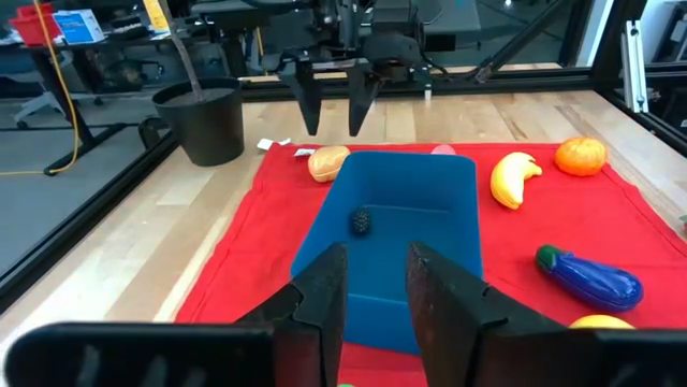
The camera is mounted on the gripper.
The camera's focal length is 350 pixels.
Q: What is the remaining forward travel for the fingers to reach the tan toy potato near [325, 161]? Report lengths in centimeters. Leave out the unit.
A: 32
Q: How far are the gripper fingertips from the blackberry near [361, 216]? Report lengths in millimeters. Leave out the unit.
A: 239
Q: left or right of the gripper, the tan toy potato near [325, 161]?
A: left
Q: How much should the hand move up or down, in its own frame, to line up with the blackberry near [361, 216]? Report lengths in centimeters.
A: down by 8
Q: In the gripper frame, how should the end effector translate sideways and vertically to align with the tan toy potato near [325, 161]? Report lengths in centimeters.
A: left by 4; down by 5
